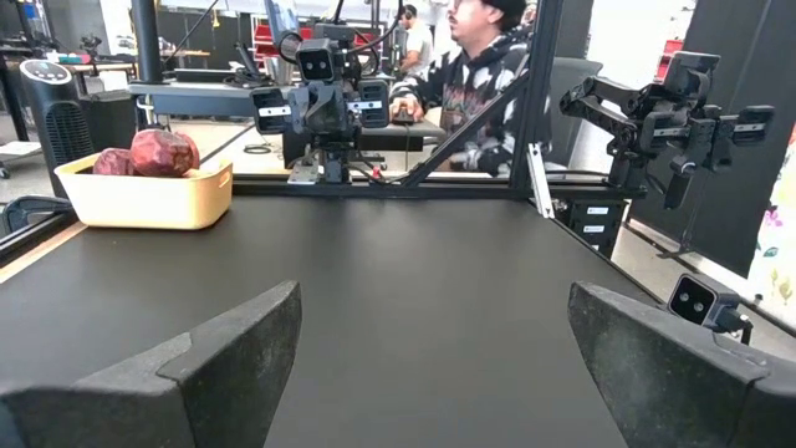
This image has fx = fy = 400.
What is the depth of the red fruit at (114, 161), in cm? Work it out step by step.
True size ≈ 4.7 cm
Opposite edges: (95, 161), (131, 161)
Size in the image = 131 − 95 = 36 px
Depth = focal length × true size / size in the image = 400 × 4.7 / 36 = 52.2 cm
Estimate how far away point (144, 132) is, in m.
0.507
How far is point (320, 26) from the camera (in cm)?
56.1
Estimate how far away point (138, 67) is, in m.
0.931
